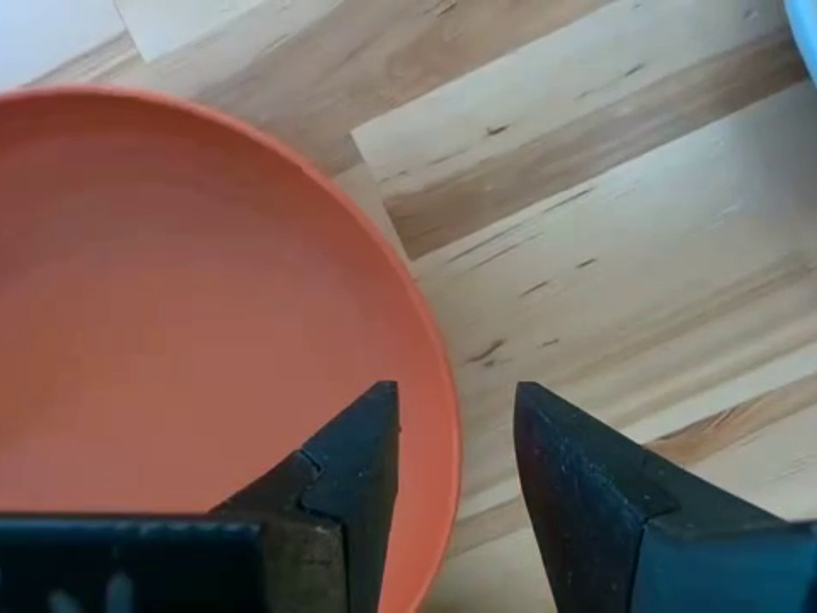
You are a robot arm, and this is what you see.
To be in line with the rust-orange plate located at (121,324), the fingertips should slide 11 cm left.
The distance from the camera to the rust-orange plate located at (121,324) is 18 cm.
